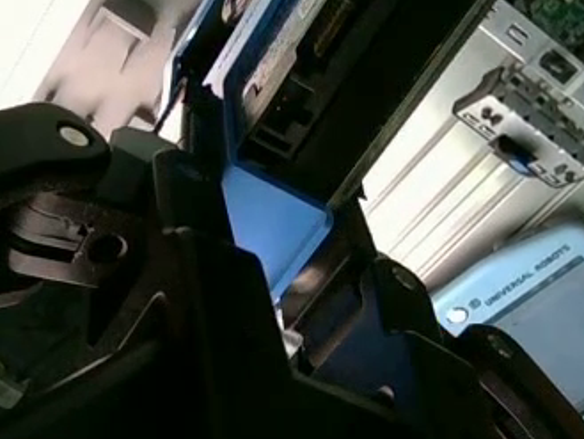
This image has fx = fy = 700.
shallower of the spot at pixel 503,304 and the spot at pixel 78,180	spot at pixel 78,180
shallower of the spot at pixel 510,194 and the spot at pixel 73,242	spot at pixel 73,242
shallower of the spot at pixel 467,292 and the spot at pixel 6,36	spot at pixel 6,36
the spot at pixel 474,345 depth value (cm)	12.7
